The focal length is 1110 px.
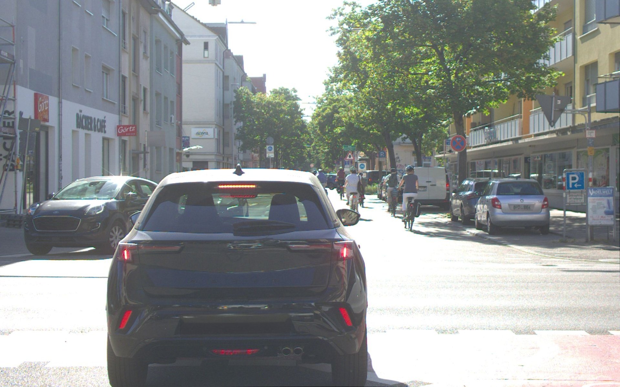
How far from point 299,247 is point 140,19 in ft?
146

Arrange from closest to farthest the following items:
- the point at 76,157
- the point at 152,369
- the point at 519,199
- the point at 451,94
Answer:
1. the point at 152,369
2. the point at 519,199
3. the point at 76,157
4. the point at 451,94

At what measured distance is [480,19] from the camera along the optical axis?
118 feet

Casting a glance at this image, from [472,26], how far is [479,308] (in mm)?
24711

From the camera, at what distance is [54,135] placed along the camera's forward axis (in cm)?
3525

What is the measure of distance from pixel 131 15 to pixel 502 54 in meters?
17.3

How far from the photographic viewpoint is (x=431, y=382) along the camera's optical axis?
813 cm

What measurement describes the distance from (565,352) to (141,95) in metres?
42.6

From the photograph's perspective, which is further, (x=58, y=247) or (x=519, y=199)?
(x=519, y=199)

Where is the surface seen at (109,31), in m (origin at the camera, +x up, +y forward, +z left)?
(6.02, 42.42, 7.62)

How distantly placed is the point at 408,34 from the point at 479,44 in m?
2.48

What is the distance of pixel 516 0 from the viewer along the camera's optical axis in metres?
36.7

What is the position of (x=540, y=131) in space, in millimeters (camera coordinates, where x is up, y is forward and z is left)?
(2870, 54473, -11448)

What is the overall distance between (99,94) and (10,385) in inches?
1316

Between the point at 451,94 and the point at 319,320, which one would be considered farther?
the point at 451,94

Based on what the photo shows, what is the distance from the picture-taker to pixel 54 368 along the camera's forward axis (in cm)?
868

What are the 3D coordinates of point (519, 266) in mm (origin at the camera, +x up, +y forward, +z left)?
(-1279, 18583, -3553)

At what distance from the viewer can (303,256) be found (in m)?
7.04

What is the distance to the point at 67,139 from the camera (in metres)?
35.5

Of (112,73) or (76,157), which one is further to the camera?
(112,73)

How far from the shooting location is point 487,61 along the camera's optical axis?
3661 cm

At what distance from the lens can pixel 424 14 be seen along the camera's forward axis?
3802cm

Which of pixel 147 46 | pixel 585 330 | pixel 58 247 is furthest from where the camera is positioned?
pixel 147 46
